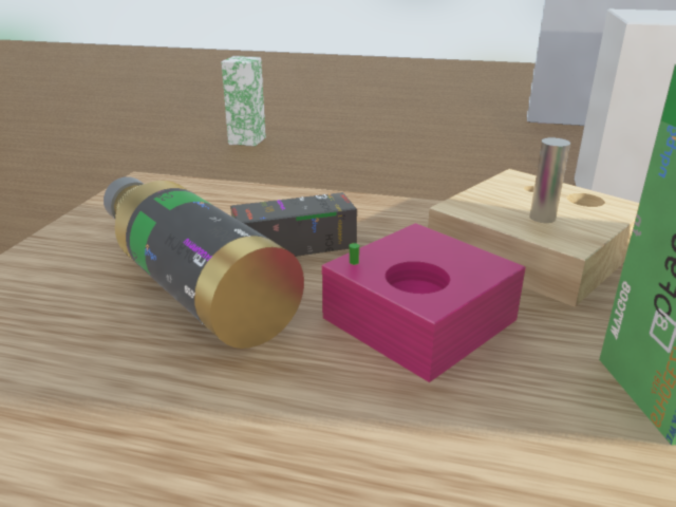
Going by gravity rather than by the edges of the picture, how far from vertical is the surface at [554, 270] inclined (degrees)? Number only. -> 0
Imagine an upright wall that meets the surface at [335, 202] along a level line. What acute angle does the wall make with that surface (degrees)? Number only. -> 90
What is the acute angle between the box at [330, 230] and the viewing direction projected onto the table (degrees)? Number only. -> 73
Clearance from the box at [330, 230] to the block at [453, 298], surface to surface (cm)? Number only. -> 4.4
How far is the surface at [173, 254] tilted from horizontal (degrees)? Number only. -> 57
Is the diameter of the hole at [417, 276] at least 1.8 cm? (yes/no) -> yes
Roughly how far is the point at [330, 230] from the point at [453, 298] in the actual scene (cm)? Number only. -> 12.4
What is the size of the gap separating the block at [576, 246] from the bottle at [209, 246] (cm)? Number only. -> 11.2
